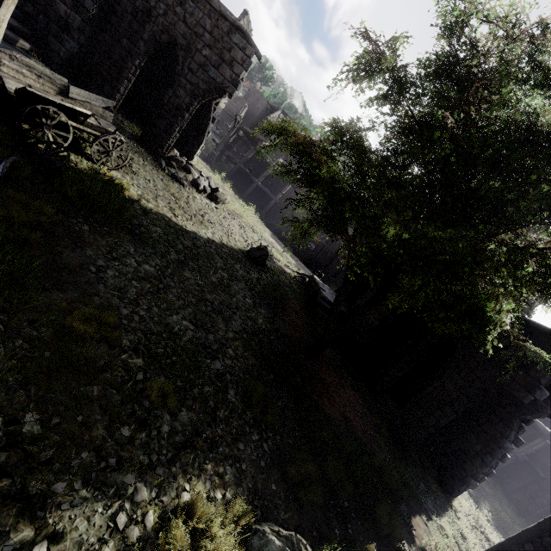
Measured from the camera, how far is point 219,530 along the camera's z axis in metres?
3.79

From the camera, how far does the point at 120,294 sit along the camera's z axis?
582cm

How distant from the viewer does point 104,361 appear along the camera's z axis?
4453mm

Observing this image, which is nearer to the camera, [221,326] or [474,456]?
[221,326]

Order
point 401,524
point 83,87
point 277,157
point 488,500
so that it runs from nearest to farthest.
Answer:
point 401,524 → point 83,87 → point 488,500 → point 277,157

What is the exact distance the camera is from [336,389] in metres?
10.2

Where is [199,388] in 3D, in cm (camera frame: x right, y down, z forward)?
(-151, 225, 547)

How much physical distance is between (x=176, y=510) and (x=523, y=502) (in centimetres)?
2467

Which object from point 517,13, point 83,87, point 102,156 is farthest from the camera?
point 83,87

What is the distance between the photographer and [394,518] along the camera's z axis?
684 centimetres

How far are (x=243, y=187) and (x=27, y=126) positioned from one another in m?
21.6

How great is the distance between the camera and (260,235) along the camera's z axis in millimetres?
19812

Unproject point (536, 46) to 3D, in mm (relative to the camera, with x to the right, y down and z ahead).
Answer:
(4464, -3920, 4707)

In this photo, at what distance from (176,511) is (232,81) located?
14855 mm

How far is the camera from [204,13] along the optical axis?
1177 centimetres

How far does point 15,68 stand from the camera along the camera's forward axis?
24.6 ft

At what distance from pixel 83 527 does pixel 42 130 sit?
8930 millimetres

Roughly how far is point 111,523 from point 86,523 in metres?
0.27

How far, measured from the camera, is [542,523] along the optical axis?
6535 millimetres

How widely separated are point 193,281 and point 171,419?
171 inches

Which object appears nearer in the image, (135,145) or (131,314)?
(131,314)

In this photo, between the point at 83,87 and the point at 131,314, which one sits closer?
the point at 131,314

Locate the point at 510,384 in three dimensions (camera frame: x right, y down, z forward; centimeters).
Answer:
(782, 362, 915)
